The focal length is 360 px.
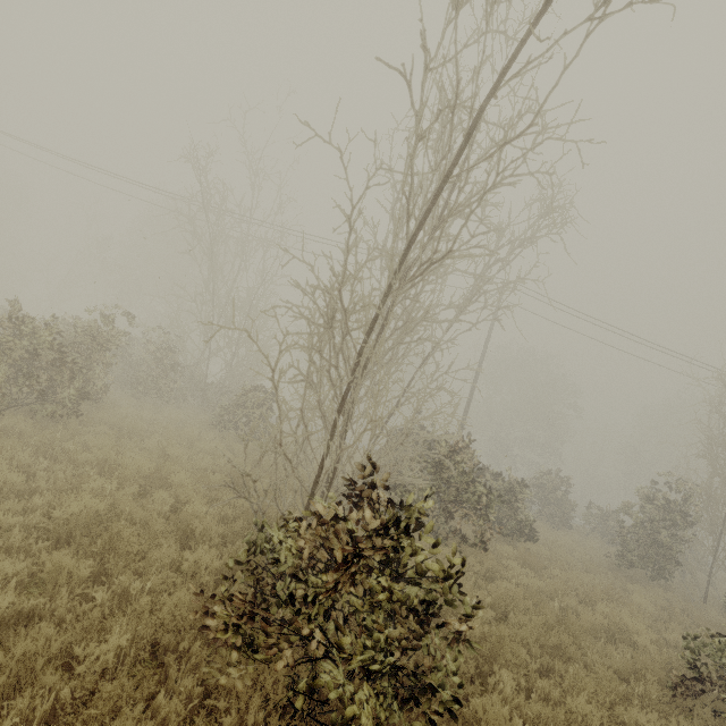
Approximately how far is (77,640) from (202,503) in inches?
147

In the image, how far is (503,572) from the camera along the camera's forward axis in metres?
9.61

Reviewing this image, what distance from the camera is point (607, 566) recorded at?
48.8ft

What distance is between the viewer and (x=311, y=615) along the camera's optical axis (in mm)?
2873

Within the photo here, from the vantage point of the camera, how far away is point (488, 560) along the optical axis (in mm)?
9406

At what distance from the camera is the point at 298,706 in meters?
3.06

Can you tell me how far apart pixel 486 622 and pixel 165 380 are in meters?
15.4

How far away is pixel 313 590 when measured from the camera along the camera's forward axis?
306 centimetres

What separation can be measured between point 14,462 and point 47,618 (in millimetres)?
3432

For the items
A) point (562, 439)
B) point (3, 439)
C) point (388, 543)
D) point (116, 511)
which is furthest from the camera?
point (562, 439)

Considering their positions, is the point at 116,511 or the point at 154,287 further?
the point at 154,287

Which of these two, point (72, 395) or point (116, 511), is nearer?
point (116, 511)

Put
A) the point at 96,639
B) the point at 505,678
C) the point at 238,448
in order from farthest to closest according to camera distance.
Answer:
the point at 238,448 > the point at 505,678 > the point at 96,639

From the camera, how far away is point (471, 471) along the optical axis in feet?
33.4

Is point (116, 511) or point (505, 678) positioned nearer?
point (505, 678)

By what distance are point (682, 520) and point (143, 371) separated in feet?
76.4

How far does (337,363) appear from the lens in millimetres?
6039

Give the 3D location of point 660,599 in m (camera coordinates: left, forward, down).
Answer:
(-9.54, 11.62, 7.57)

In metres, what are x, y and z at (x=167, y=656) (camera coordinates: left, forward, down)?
(1.95, 3.62, 2.93)

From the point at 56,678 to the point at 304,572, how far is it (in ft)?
6.86
